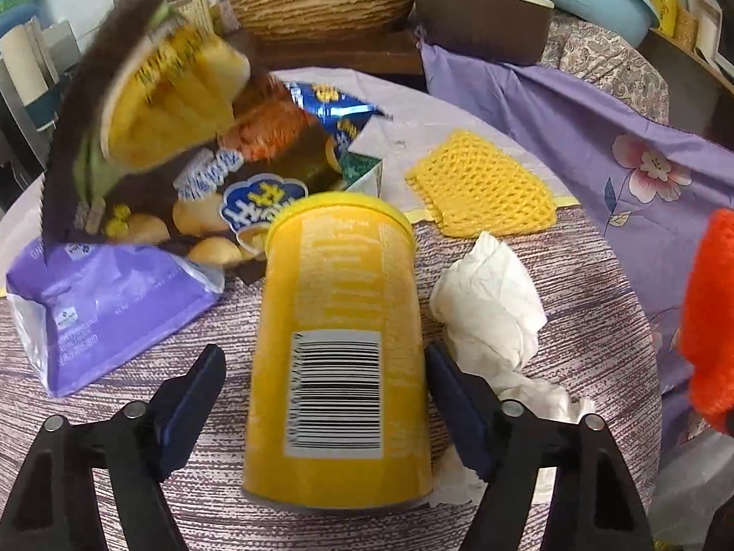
Question: Taking error as where the robot ended minus where it should be, in image x increasing rightward: if it should be at the purple tissue pack at (108, 309) but ended at the yellow can at (339, 329), is the error negative or positive?
Answer: Positive.

Question: In a left-right mirrored copy of the photo, which side of the purple tissue pack at (108, 309) is the blue packet at (329, 109) on, left or right?
Answer: Left.

